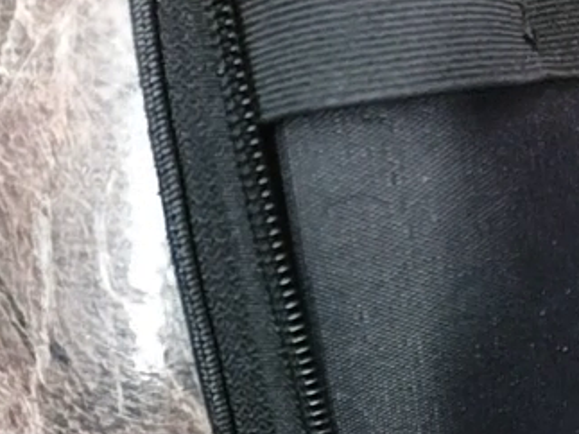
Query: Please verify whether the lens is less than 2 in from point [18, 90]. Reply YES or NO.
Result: NO
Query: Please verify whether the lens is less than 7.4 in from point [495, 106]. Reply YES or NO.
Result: YES
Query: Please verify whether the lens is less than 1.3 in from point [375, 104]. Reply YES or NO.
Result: NO
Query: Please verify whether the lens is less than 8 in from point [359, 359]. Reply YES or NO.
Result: YES
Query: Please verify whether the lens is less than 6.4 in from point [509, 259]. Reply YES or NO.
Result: YES
